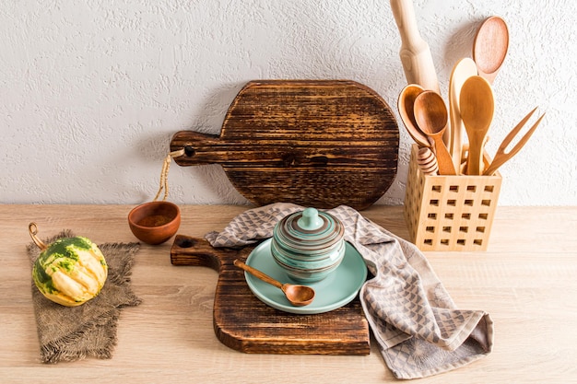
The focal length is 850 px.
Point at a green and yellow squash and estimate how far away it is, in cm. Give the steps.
Position in the image: (68, 269)
Opposite edges: (29, 230), (101, 288)
Size in the image = √((101 − 29)² + (288 − 230)²) = 92 px
Physical size ≈ 13.5 cm
Depth = focal length × physical size ÷ size in the image = 850 × 13.5 ÷ 92 = 124.7 cm
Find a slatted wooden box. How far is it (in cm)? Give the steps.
Position in the image: (450, 209)
Opposite edges: (405, 200), (492, 217)
Size in the image = √((492 − 405)² + (217 − 200)²) = 89 px
Physical size ≈ 14.1 cm
Depth = focal length × physical size ÷ size in the image = 850 × 14.1 ÷ 89 = 134.7 cm
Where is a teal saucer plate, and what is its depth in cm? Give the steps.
Position in the image: (323, 288)
Opposite edges: (245, 278), (362, 284)
Size in the image = √((362 − 245)² + (284 − 278)²) = 117 px
Physical size ≈ 17.5 cm
Depth = focal length × physical size ÷ size in the image = 850 × 17.5 ÷ 117 = 127.1 cm
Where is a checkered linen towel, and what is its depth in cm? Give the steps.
Position in the image: (391, 294)
Opposite edges: (255, 208), (485, 354)
Size in the image = √((485 − 255)² + (354 − 208)²) = 272 px
Physical size ≈ 39.3 cm
Depth = focal length × physical size ÷ size in the image = 850 × 39.3 ÷ 272 = 122.8 cm
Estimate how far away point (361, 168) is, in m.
1.417
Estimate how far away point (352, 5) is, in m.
1.312
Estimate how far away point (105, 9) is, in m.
1.321
